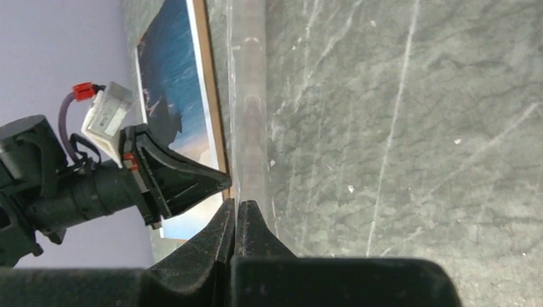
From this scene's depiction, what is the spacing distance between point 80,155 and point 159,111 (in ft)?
1.029

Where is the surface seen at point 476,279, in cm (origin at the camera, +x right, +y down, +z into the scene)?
(12.8, 7.9, 23.0)

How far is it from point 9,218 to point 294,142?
0.289 meters

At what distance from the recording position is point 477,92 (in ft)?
0.727

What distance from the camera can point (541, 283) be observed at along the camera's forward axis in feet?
0.664

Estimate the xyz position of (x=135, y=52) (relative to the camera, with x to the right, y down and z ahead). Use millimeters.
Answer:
(-293, -217, 773)

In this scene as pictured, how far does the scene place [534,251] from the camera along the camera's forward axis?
204mm

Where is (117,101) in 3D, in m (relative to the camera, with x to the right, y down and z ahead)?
(-0.140, -0.048, 0.326)

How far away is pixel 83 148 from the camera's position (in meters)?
0.432

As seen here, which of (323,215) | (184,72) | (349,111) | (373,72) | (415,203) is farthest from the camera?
(184,72)

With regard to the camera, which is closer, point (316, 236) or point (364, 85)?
point (364, 85)

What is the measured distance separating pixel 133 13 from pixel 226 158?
475mm

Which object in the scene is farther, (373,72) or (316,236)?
(316,236)

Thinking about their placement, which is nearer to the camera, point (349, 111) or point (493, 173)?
point (493, 173)

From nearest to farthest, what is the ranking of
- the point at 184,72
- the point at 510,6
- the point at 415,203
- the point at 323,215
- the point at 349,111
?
1. the point at 510,6
2. the point at 415,203
3. the point at 349,111
4. the point at 323,215
5. the point at 184,72

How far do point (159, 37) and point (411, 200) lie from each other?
0.524m

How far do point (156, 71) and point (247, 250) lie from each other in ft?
2.084

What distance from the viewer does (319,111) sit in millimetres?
333

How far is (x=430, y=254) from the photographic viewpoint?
255 millimetres

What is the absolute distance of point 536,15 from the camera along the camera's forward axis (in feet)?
0.641

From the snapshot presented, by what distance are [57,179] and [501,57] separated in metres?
0.382

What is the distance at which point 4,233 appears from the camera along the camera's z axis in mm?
326

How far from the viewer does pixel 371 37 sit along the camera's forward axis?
0.280m
